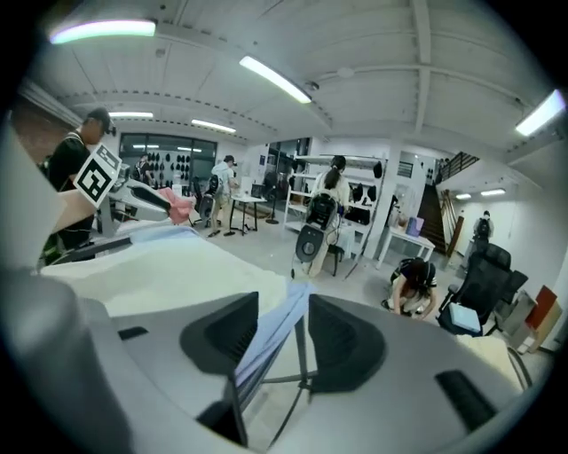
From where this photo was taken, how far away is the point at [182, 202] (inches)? About 95.7 in.
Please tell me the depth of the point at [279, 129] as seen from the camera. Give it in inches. About 144.6 in.
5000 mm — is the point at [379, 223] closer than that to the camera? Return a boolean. True
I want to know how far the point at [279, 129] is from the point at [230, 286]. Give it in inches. About 186.7 in.
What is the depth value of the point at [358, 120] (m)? About 2.260 m.
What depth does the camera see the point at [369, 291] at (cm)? About 155.9 cm.
